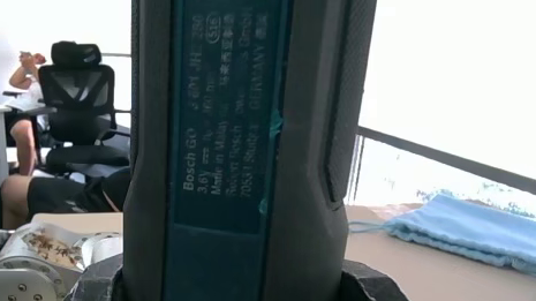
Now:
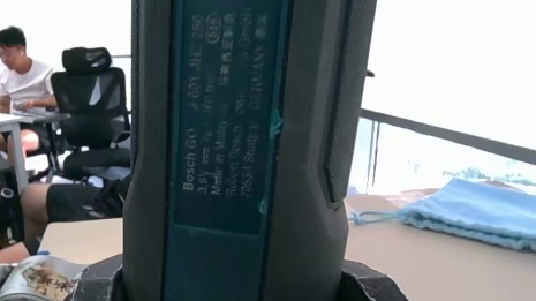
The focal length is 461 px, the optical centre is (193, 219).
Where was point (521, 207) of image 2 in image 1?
[502, 225]
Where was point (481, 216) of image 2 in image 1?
[464, 232]
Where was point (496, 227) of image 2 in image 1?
[479, 243]
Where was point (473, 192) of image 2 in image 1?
[455, 208]
